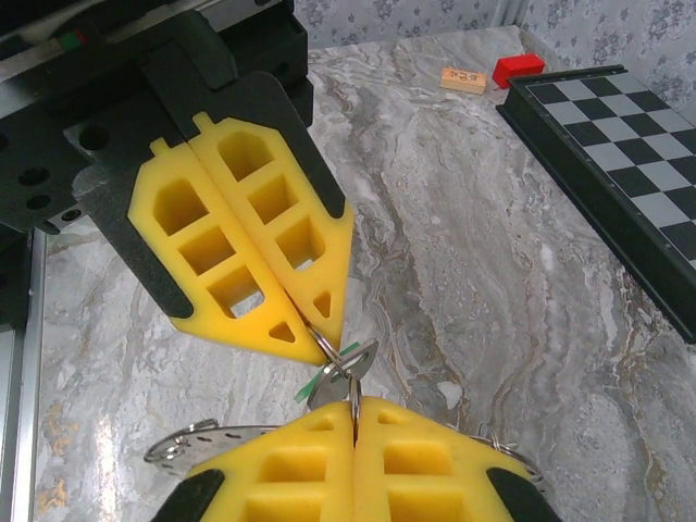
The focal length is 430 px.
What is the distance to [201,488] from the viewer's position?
59 mm

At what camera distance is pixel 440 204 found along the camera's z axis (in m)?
0.449

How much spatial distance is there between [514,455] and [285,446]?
28.9 cm

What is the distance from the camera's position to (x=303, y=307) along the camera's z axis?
0.343 feet

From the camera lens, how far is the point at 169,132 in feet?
0.320

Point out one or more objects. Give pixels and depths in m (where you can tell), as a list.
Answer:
- keys (348, 364)
- chessboard (620, 163): 0.446 m

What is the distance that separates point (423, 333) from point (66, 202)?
291mm

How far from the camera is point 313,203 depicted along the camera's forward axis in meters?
0.105

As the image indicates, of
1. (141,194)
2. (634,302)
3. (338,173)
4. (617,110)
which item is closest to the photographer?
(141,194)

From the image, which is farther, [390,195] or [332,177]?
[390,195]

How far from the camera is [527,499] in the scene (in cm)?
5.6

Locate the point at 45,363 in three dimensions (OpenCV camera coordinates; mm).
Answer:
(-234, 79, 323)

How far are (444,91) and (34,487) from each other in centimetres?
59.0

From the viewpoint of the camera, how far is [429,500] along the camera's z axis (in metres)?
0.058

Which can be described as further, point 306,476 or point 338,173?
point 338,173

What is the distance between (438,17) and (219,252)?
0.758 meters

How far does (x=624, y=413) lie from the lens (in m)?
0.328

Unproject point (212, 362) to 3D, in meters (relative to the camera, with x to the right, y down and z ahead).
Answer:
(-0.107, 0.079, 0.332)
